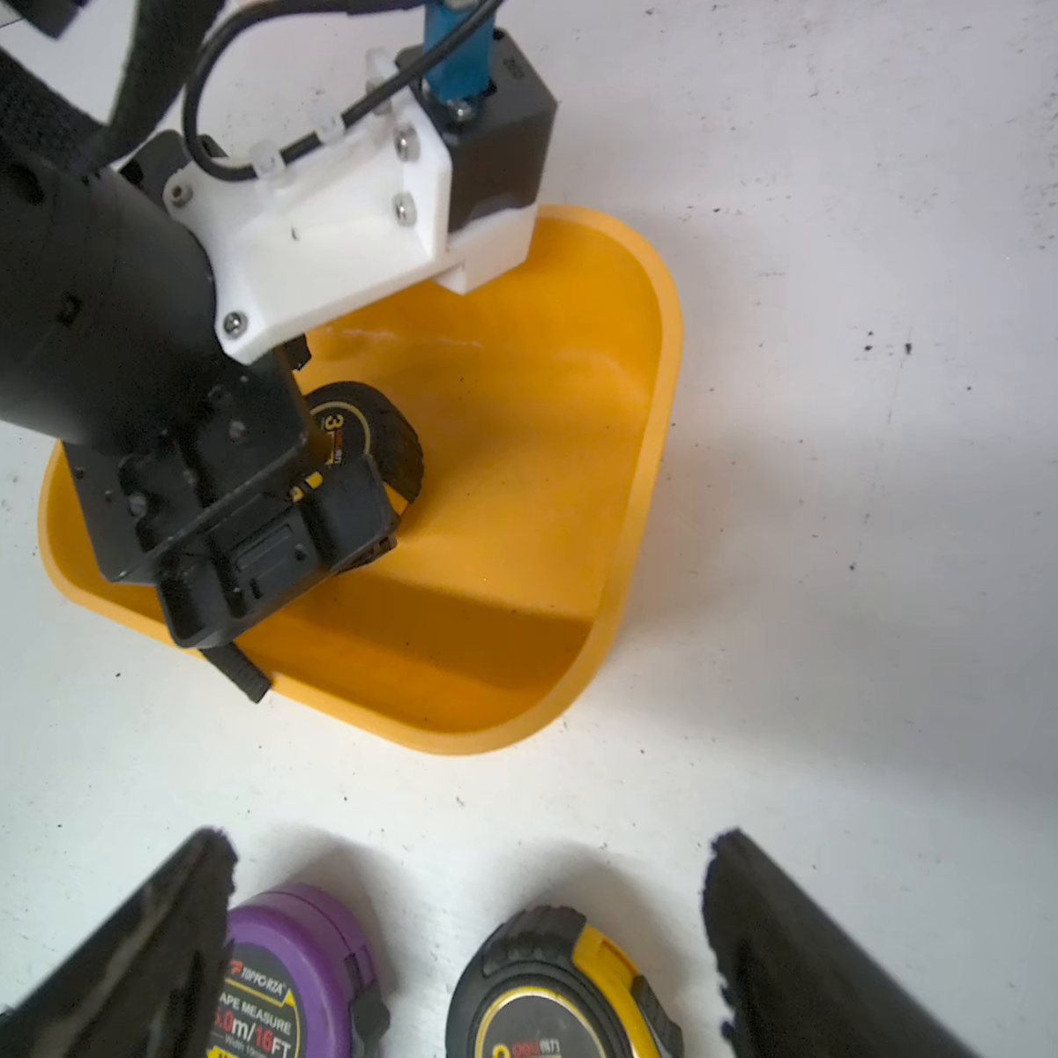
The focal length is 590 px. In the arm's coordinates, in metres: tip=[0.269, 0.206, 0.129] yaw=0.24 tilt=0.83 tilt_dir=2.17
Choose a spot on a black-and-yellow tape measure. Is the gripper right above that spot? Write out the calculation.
Black-and-yellow tape measure: pixel (553, 994)
Going straight down, the gripper lands at: (586, 789)
Error right in the image ≈ -0.006 m
Error up in the image ≈ -0.046 m
Image right, in the arm's axes = (cos(yaw), sin(yaw)) = (cos(0.24), sin(0.24)) = (0.971, 0.238)
Image up, in the arm's axes = (-sin(yaw), cos(yaw)) = (-0.238, 0.971)
Move = error right * image right + error up * image up = -0.006 * (0.971, 0.238) + (-0.046) * (-0.238, 0.971) = (0.005, -0.046) m
New position = tip + move = (0.269, 0.206) + (0.005, -0.046) = (0.274, 0.160) m
Distance to move = sqrt(0.005^2 + (-0.046)^2) = 0.046 m
Lined up (within 0.02 m)? 0.046 >= 0.02, so no
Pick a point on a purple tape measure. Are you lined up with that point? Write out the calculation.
Purple tape measure: pixel (301, 1004)
Going straight down, the gripper lands at: (586, 789)
Error right in the image ≈ -0.088 m
Error up in the image ≈ -0.060 m
Image right, in the arm's axes = (cos(yaw), sin(yaw)) = (cos(0.24), sin(0.24)) = (0.971, 0.238)
Image up, in the arm's axes = (-sin(yaw), cos(yaw)) = (-0.238, 0.971)
Move = error right * image right + error up * image up = -0.088 * (0.971, 0.238) + (-0.060) * (-0.238, 0.971) = (-0.071, -0.079) m
New position = tip + move = (0.269, 0.206) + (-0.071, -0.079) = (0.198, 0.127) m
Distance to move = sqrt((-0.071)^2 + (-0.079)^2) = 0.106 m
Lined up (within 0.02 m)? 0.106 >= 0.02, so no
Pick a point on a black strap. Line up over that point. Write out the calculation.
Black strap: pixel (12, 100)
Going straight down, the gripper lands at: (586, 789)
Error right in the image ≈ -0.055 m
Error up in the image ≈ 0.108 m
Image right, in the arm's axes = (cos(yaw), sin(yaw)) = (cos(0.24), sin(0.24)) = (0.971, 0.238)
Image up, in the arm's axes = (-sin(yaw), cos(yaw)) = (-0.238, 0.971)
Move = error right * image right + error up * image up = -0.055 * (0.971, 0.238) + 0.108 * (-0.238, 0.971) = (-0.079, 0.092) m
New position = tip + move = (0.269, 0.206) + (-0.079, 0.092) = (0.190, 0.298) m
Distance to move = sqrt((-0.079)^2 + 0.092^2) = 0.121 m
Already lined up (within 0.02 m)? 0.121 >= 0.02, so no
